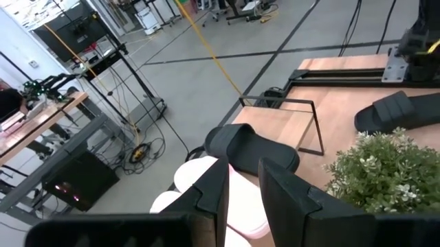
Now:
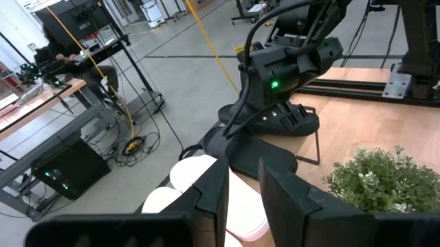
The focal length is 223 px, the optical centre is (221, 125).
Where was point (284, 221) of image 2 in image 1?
on the gripper
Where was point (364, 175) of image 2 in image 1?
[365, 160]
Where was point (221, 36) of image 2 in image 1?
[217, 36]
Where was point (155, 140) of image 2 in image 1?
[160, 146]
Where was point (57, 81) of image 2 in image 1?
[60, 96]
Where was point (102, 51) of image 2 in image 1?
[101, 62]
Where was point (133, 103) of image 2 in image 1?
[136, 111]
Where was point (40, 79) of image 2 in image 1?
[43, 95]
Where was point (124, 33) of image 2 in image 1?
[121, 42]
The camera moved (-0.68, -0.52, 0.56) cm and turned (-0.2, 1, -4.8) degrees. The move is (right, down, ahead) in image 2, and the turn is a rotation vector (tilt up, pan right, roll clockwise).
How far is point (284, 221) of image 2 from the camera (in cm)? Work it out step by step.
Match in image 1: it moves with the camera, so can't triangulate
Depth by eye: about 7.2 cm
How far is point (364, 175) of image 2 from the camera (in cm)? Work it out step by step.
Match in image 1: (365, 160)
Lens distortion: small
Corrected for the turn = (365, 160) rotated by (0.2, -1, 4.8) degrees = (356, 170)
Shift in x = 356 - 364 = -8 px, too small to triangulate
Depth by eye: about 31.7 cm
